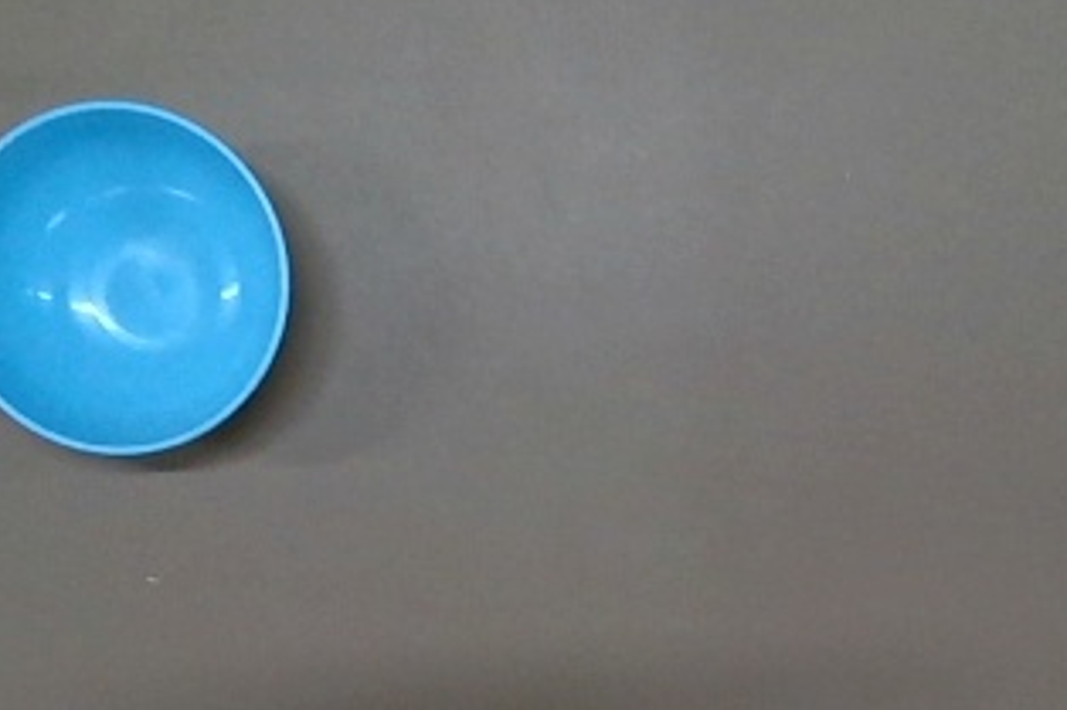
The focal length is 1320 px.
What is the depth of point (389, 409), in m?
0.563
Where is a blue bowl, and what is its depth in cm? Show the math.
Location: (110, 246)
Opposite edges: (115, 103), (115, 453)
Span in the image = 453 - 103 = 350 px
Real span: about 13.5 cm
Depth = focal length * real span / span in the image = 1320 * 13.5 / 350 = 50.9 cm
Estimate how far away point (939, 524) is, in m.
0.571
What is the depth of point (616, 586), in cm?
57.3
